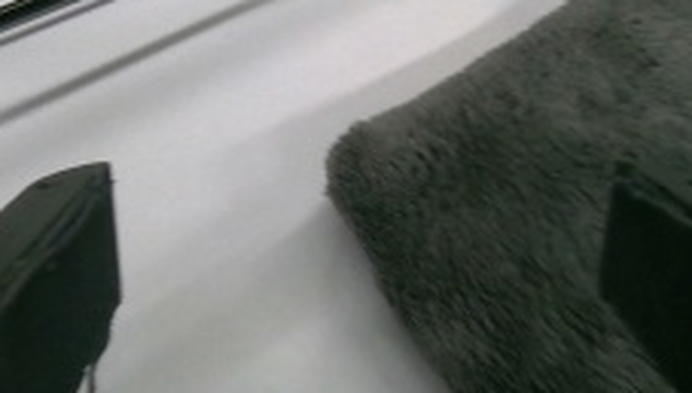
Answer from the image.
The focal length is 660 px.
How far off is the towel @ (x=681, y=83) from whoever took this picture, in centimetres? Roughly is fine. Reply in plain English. The towel @ (x=681, y=83) is at a depth of 16 cm.
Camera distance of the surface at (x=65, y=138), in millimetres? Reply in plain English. The camera is separated from the surface at (x=65, y=138) by 148 mm.
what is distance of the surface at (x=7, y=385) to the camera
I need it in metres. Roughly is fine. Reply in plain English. The camera is separated from the surface at (x=7, y=385) by 0.06 m.
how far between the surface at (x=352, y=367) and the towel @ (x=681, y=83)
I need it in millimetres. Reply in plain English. As the crow flies, the surface at (x=352, y=367) to the towel @ (x=681, y=83) is 100 mm.
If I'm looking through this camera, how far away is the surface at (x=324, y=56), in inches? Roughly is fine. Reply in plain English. In this image, the depth of the surface at (x=324, y=56) is roughly 7 in.
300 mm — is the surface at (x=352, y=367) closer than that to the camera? yes
